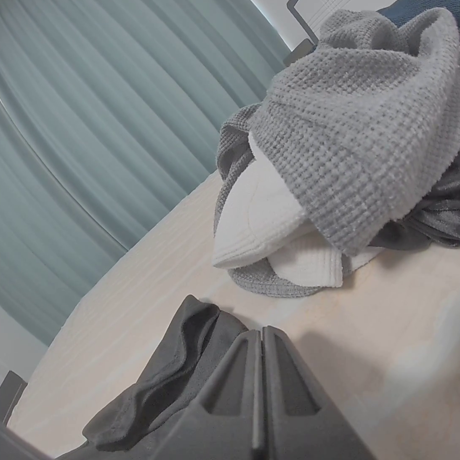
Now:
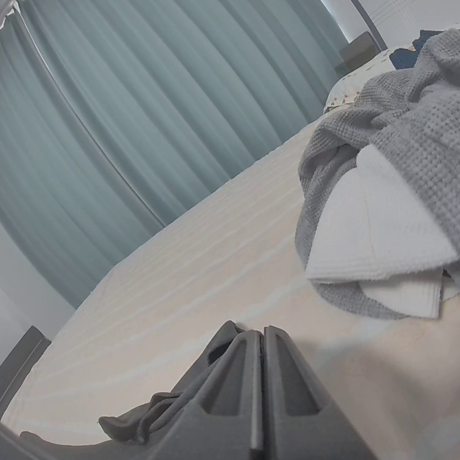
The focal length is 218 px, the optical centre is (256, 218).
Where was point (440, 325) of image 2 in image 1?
[352, 294]
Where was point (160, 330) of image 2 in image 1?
[115, 346]
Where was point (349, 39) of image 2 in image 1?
[291, 48]
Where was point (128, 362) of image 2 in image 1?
[89, 382]
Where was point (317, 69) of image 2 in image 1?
[263, 79]
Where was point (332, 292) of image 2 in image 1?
[245, 277]
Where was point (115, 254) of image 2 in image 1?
[84, 287]
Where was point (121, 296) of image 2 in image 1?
[87, 325]
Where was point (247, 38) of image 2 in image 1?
[192, 56]
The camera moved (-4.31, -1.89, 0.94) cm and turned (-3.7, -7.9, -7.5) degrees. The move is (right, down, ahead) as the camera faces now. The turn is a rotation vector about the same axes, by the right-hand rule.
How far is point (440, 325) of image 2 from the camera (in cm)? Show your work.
Match in image 1: (352, 294)
Lens distortion: too large to triangulate
Estimated depth: about 8.7 cm
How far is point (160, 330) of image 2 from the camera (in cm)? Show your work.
Match in image 1: (115, 346)
Lens distortion: too large to triangulate
Estimated depth: about 25.5 cm
